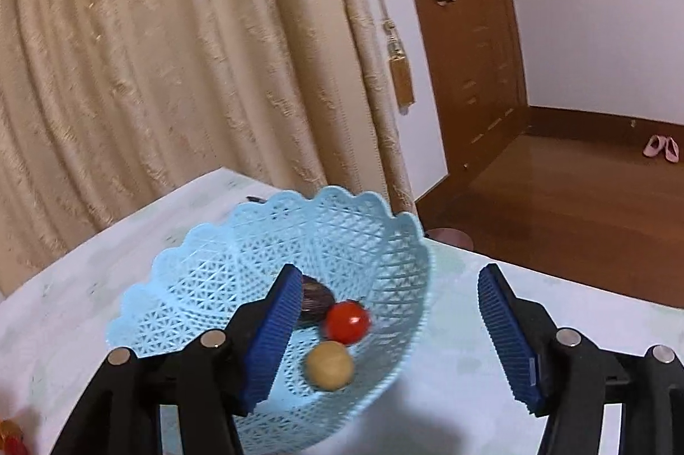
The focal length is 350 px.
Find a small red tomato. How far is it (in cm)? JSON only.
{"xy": [348, 321], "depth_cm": 18.3}
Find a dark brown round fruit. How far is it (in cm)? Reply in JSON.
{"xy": [316, 299], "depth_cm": 19.9}
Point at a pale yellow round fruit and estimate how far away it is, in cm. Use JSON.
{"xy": [328, 366], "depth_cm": 15.9}
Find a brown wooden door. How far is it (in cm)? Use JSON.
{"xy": [448, 3], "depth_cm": 143.9}
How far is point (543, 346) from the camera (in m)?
0.07
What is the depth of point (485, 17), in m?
1.70
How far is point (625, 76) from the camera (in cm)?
167.7
